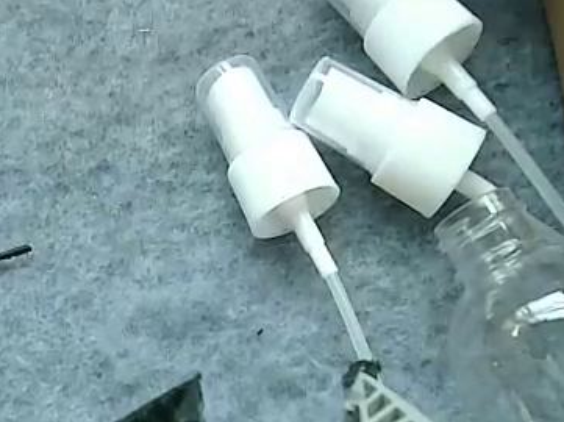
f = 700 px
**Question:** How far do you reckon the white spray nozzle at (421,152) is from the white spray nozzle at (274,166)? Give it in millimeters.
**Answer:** 33

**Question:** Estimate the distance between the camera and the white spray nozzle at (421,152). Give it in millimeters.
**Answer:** 156

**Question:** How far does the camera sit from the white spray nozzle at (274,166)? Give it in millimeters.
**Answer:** 164

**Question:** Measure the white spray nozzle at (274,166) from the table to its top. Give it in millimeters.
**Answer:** 20

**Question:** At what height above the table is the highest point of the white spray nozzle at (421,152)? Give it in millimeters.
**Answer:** 22

